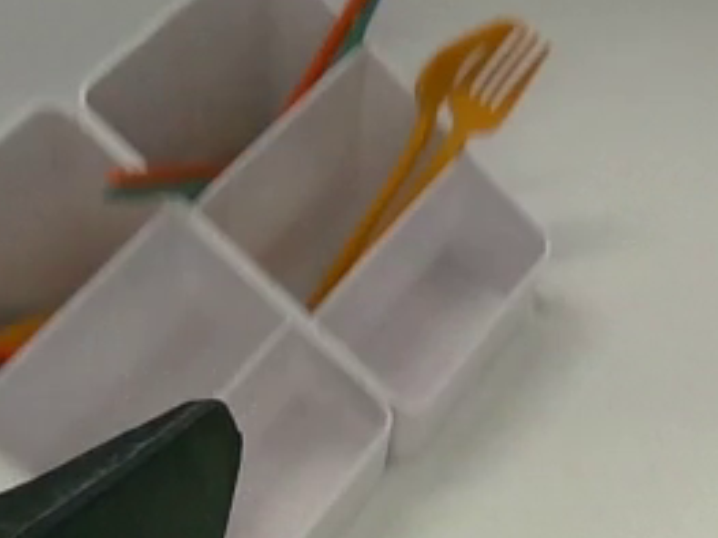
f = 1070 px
the compartment tray @ (454, 288) depth (from camera): 48 centimetres
the point at (36, 402) depth estimate: 37 centimetres
closer one (the point at (525, 154), the point at (326, 1)): the point at (326, 1)
the point at (479, 293) depth value: 48 centimetres
